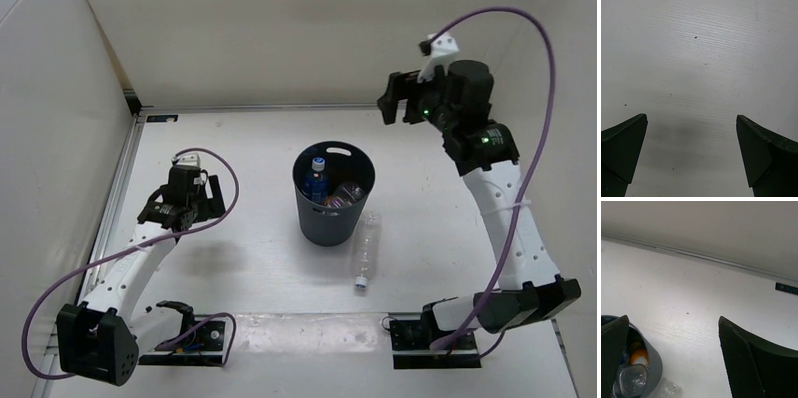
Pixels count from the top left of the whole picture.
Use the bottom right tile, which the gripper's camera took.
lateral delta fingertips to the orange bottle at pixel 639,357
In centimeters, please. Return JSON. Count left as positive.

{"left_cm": 10.6}

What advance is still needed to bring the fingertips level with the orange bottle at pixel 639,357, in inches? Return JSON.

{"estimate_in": 3.0}

